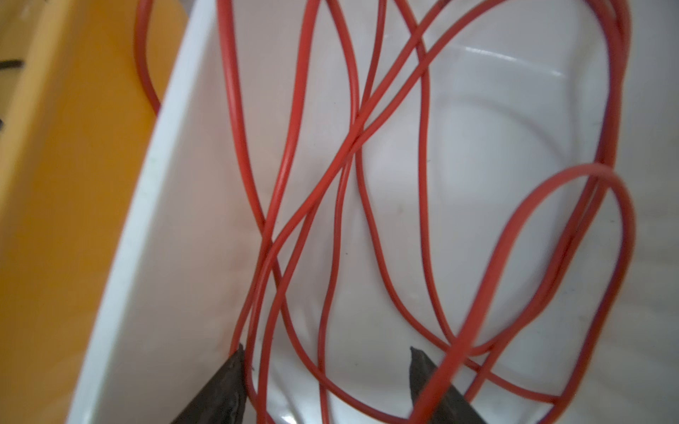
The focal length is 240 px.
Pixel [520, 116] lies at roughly 109 millimetres from the camera.
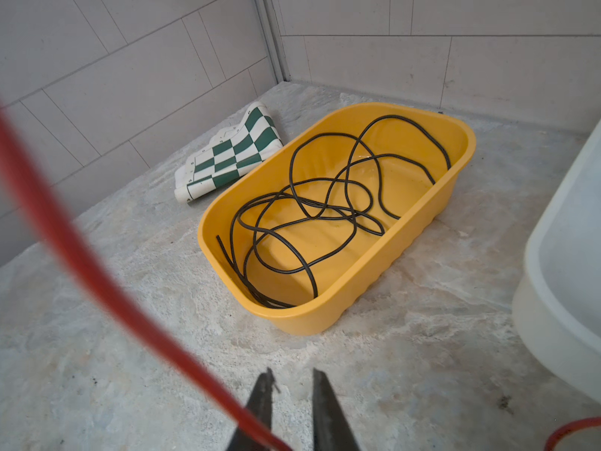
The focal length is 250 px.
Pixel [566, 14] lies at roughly 274 millimetres from the camera.
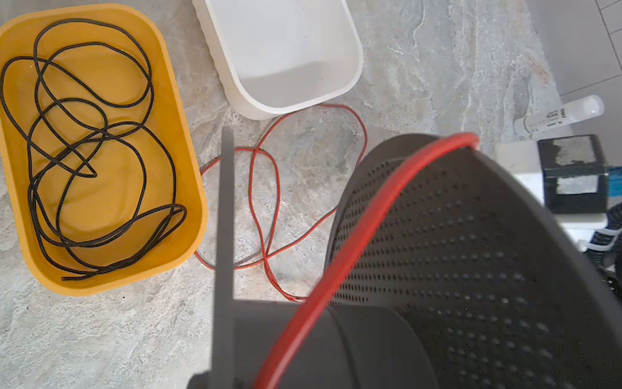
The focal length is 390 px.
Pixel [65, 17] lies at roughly 311 millimetres from the camera.
